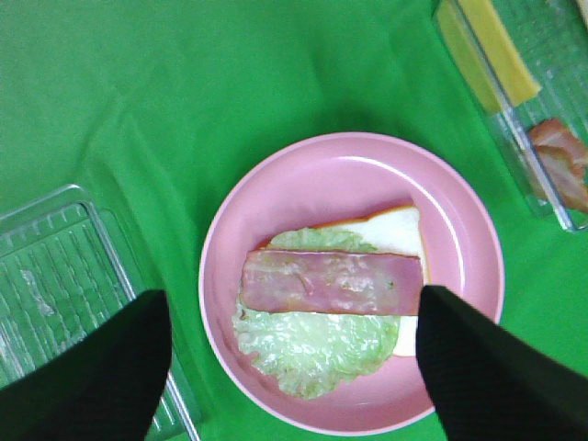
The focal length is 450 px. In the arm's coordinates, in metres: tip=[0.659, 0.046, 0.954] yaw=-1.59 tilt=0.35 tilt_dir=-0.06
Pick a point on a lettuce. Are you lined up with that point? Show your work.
Lettuce: pixel (313, 351)
Spot straight below the gripper: (281, 242)
Offset right in the picture: about 0.024 m
Offset up in the picture: about -0.076 m
Picture right, in the arm's axes = (cos(yaw), sin(yaw)) = (cos(-1.59), sin(-1.59)) = (-0.019, -1.000)
Picture up, in the arm's axes = (-sin(yaw), cos(yaw)) = (1.000, -0.019)
Move = offset right * picture right + offset up * picture up = 0.024 * (-0.019, -1.000) + (-0.076) * (1.000, -0.019) = (-0.076, -0.023) m
New position = tip + move = (0.659, 0.046) + (-0.076, -0.023) = (0.583, 0.023) m
Length of the move = sqrt((-0.076)^2 + (-0.023)^2) = 0.079 m
Lined up (within 0.02 m)? 0.079 >= 0.02, so no
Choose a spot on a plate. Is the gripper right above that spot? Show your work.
Plate: pixel (335, 176)
Spot straight below the gripper: (281, 242)
Offset right in the picture: about 0.039 m
Offset up in the picture: about 0.047 m
Picture right, in the arm's axes = (cos(yaw), sin(yaw)) = (cos(-1.59), sin(-1.59)) = (-0.019, -1.000)
Picture up, in the arm's axes = (-sin(yaw), cos(yaw)) = (1.000, -0.019)
Move = offset right * picture right + offset up * picture up = 0.039 * (-0.019, -1.000) + 0.047 * (1.000, -0.019) = (0.046, -0.040) m
New position = tip + move = (0.659, 0.046) + (0.046, -0.040) = (0.705, 0.006) m
Length of the move = sqrt(0.046^2 + (-0.040)^2) = 0.061 m
Lined up (within 0.02 m)? 0.061 >= 0.02, so no
